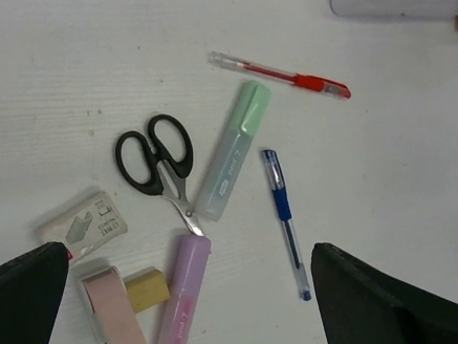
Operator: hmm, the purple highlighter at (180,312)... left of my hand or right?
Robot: Left
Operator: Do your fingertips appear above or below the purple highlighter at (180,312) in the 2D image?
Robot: Above
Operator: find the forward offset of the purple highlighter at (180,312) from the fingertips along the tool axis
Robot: 0.053 m
